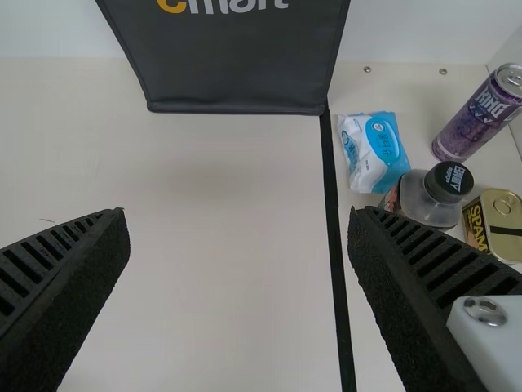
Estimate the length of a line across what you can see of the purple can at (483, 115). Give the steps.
Physical size ≈ 5.5 cm
Edge pixels: (467, 101), (500, 130)
Size in the image = √((500 − 467)² + (130 − 101)²) = 44 px
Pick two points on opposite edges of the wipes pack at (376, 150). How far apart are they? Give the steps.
Physical size ≈ 8.0 cm
Edge pixels: (346, 157), (401, 145)
Size in the image = √((401 − 346)² + (157 − 145)²) = 56 px
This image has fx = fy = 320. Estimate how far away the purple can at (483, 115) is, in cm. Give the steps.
Distance = focal length × physical size / size in the image = 320 × 5.5 / 44 = 40.0 cm
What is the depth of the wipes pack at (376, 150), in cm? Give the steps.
Distance = focal length × physical size / size in the image = 320 × 8.0 / 56 = 45.7 cm
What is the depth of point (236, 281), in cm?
42.2
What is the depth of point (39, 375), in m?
0.064
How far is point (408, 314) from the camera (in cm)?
7.0
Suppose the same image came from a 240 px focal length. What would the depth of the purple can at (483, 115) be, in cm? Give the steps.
Distance = focal length × physical size / size in the image = 240 × 5.5 / 44 = 30.0 cm
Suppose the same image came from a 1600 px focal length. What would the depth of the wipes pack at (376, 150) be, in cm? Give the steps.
Distance = focal length × physical size / size in the image = 1600 × 8.0 / 56 = 228.6 cm
